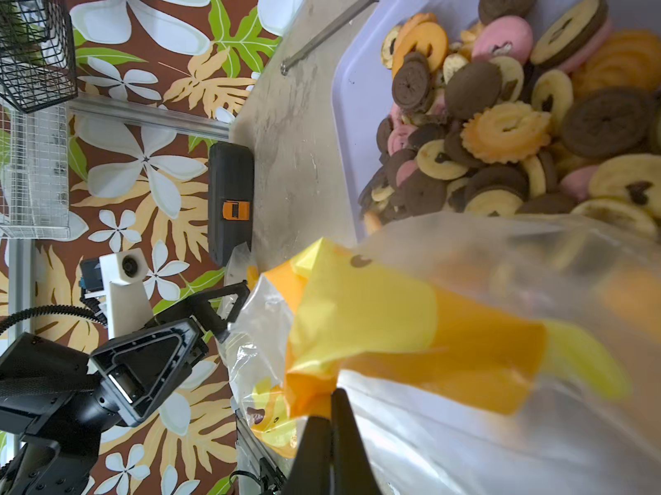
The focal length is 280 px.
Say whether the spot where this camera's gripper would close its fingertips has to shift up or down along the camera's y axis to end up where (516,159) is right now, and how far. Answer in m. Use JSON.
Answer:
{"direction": "up", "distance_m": 0.091}

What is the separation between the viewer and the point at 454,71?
18.7 centimetres

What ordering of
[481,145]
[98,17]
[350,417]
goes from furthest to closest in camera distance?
[98,17]
[481,145]
[350,417]

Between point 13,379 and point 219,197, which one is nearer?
point 13,379

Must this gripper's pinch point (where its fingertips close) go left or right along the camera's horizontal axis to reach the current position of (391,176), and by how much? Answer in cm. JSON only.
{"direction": "right", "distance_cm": 4.6}

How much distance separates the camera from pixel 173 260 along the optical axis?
70.6 cm

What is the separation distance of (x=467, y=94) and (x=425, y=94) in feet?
0.133

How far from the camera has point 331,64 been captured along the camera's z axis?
341 millimetres

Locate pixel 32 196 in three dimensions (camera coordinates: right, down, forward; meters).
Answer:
(-0.520, -0.083, 0.478)

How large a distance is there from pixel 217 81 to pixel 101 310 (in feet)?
1.711

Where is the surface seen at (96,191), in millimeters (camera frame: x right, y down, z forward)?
(-534, -120, 627)

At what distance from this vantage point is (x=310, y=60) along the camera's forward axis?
385 mm

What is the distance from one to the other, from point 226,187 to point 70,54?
266mm

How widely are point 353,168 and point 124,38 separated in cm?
49.1

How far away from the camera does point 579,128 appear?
0.127 m

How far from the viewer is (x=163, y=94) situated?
25.12 inches

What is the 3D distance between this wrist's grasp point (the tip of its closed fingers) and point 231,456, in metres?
0.844

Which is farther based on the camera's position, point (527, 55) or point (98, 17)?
point (98, 17)

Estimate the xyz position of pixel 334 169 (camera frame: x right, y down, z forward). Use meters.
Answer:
(0.004, -0.090, 0.346)

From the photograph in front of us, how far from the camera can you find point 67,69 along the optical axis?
349 mm

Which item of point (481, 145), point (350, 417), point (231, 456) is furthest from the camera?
point (231, 456)

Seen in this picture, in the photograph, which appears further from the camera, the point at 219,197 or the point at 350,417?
the point at 219,197

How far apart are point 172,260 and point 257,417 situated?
0.494 meters

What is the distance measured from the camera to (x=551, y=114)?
0.138m

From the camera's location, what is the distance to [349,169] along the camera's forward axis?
307 mm

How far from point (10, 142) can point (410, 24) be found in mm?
743

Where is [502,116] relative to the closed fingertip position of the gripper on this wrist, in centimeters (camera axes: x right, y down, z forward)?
(9.2, -11.6, 5.4)
